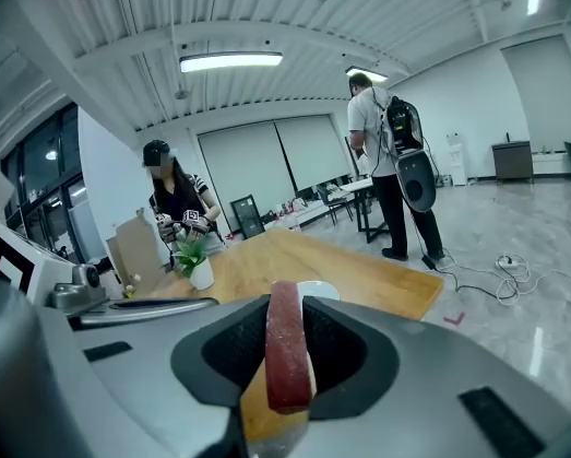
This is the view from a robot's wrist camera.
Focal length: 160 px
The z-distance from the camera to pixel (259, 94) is 2.71 meters.
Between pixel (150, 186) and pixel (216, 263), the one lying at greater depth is pixel (150, 186).
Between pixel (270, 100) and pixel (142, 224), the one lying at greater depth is pixel (270, 100).
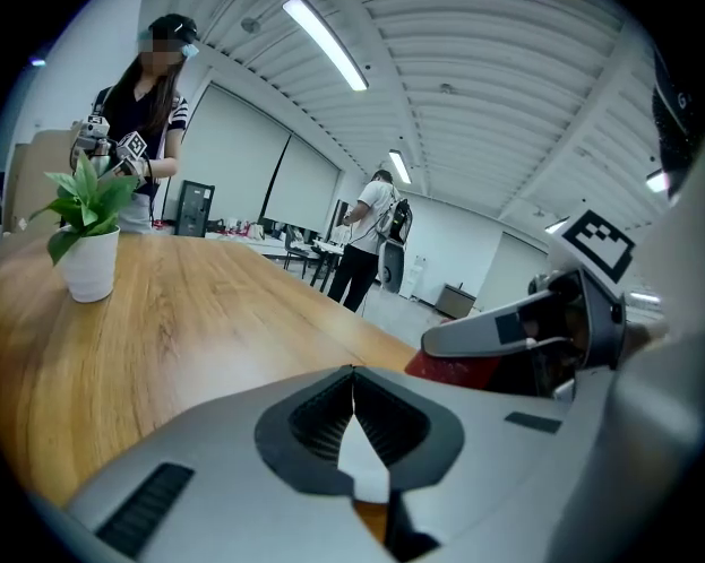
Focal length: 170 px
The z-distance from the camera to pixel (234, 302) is 0.27 meters.
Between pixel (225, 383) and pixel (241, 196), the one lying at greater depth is pixel (241, 196).
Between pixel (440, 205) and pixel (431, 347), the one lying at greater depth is pixel (440, 205).
